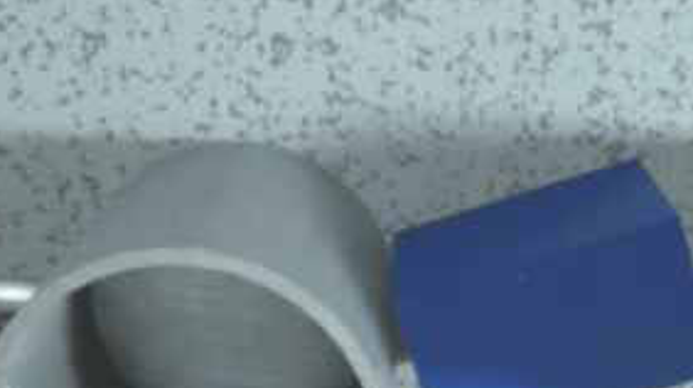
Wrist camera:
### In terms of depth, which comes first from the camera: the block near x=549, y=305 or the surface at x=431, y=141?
The block near x=549, y=305.

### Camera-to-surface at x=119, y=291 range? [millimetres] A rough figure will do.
320mm.

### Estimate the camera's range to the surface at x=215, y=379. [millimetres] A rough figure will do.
325mm.

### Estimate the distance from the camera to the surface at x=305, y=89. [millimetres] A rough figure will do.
310mm.

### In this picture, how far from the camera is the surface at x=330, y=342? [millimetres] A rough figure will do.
321mm.

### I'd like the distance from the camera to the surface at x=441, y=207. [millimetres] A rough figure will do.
316mm.

